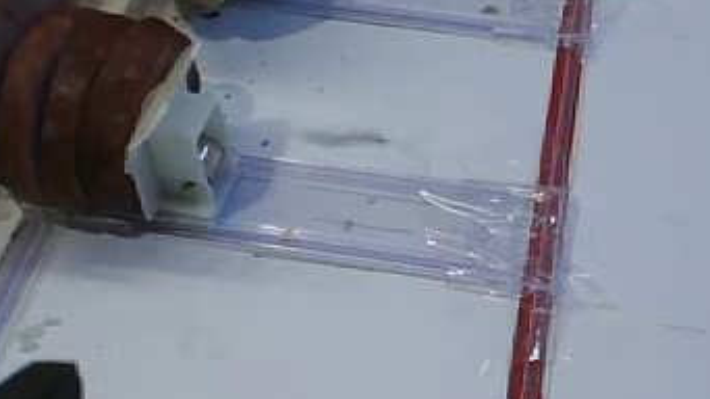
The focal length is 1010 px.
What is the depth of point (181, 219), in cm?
33.5
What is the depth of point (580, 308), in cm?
31.9
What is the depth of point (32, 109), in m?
0.29
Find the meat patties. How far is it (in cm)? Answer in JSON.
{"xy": [57, 100], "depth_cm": 29.2}
